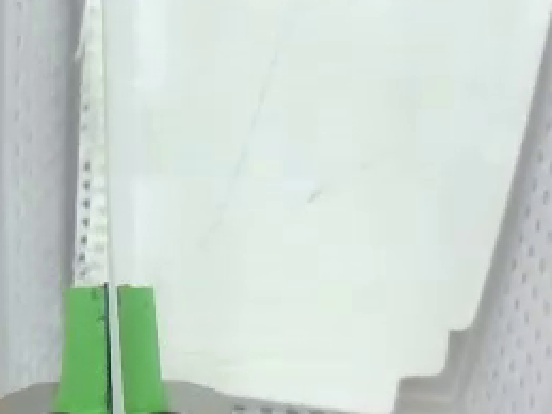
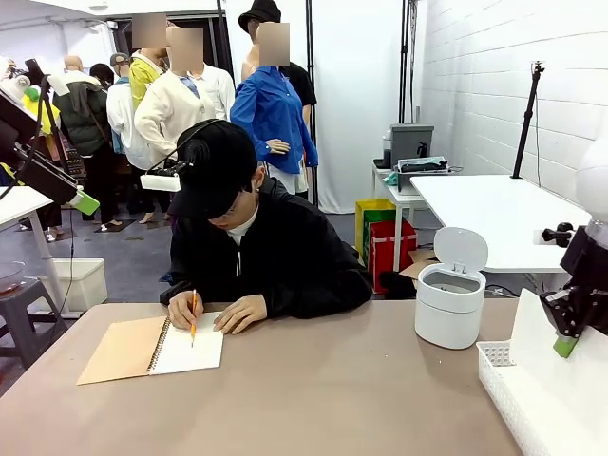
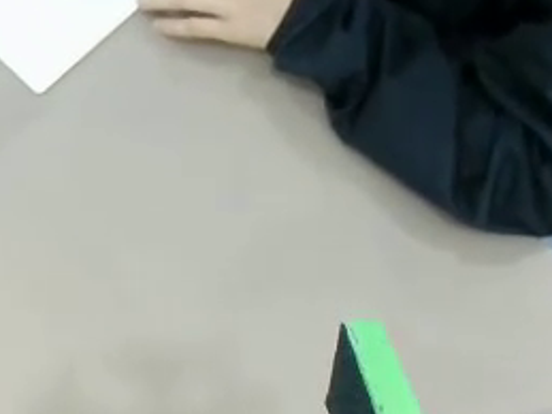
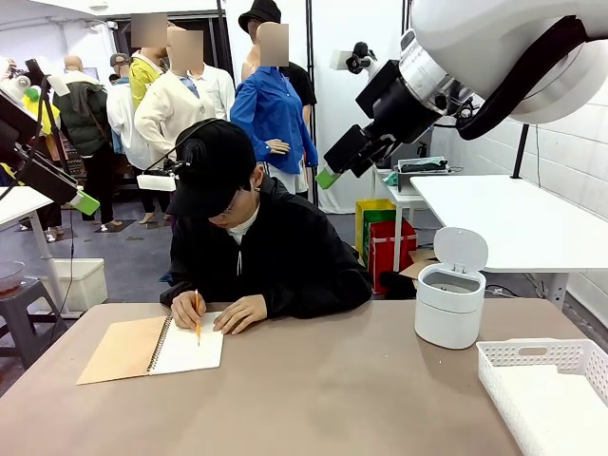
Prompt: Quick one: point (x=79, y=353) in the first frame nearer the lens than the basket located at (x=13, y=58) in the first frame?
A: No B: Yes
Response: B

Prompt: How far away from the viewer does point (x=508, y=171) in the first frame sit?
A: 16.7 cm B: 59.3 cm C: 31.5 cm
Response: C

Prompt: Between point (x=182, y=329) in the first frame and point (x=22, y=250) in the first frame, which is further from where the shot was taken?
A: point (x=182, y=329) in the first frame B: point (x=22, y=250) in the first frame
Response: A

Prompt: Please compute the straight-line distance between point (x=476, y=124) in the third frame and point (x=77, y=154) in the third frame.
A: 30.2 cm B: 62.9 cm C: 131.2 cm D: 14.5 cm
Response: A

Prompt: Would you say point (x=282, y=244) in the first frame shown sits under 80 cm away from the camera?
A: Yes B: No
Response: A

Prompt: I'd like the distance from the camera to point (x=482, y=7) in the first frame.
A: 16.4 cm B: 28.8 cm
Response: B

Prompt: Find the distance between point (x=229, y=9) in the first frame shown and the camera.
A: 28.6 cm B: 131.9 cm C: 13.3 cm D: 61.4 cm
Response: A

